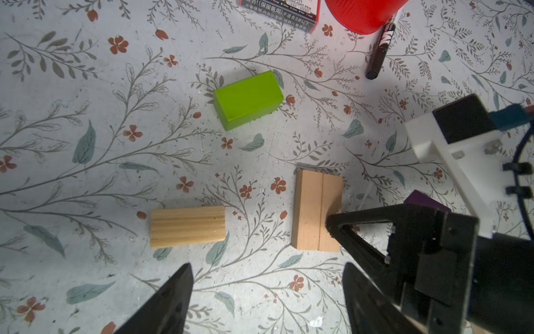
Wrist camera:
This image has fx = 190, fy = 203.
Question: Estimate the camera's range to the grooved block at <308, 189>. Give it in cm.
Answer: 19.6 cm

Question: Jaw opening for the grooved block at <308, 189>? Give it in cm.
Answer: 2.8 cm

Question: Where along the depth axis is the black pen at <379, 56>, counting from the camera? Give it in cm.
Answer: 24.6 cm

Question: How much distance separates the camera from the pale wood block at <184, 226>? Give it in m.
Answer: 0.161 m

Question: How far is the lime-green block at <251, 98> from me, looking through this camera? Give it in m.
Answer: 0.175 m

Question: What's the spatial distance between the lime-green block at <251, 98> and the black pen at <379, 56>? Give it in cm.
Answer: 19.2 cm

